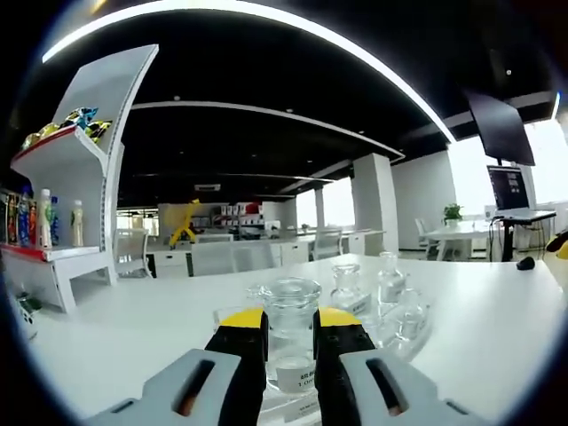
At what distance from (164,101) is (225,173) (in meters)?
3.040

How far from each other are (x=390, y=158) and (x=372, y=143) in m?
1.221

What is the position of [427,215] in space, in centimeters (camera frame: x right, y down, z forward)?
(352.3, -1.6, 385.9)

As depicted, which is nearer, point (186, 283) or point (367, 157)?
point (186, 283)

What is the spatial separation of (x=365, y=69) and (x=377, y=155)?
2.638m

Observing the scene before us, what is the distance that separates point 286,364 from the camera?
8.7 cm

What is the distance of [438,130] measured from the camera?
276.3 cm

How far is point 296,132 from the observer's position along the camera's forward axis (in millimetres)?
3397

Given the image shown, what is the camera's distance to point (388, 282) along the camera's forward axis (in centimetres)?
25.8

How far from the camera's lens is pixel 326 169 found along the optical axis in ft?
17.135

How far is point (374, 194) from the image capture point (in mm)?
4086

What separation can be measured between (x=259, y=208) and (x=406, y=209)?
4.166 m

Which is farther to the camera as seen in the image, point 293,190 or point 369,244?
point 293,190

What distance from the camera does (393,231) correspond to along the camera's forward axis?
4.062 m

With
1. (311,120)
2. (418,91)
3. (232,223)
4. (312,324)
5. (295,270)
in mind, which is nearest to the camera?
(312,324)

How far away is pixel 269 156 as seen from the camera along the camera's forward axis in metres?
4.313

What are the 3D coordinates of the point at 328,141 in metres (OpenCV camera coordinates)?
(0.847, -1.603, 3.770)
